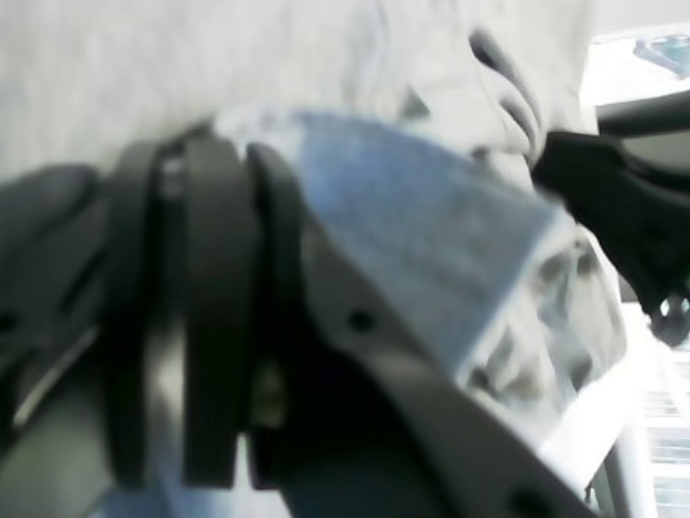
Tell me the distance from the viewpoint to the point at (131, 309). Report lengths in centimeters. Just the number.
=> 9.0
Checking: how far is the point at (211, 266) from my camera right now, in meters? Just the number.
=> 0.093
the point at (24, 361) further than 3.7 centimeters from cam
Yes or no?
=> yes
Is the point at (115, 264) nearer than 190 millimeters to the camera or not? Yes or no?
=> yes
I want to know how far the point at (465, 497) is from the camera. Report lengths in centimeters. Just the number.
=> 6.6
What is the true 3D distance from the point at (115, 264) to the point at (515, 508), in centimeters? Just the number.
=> 5.0
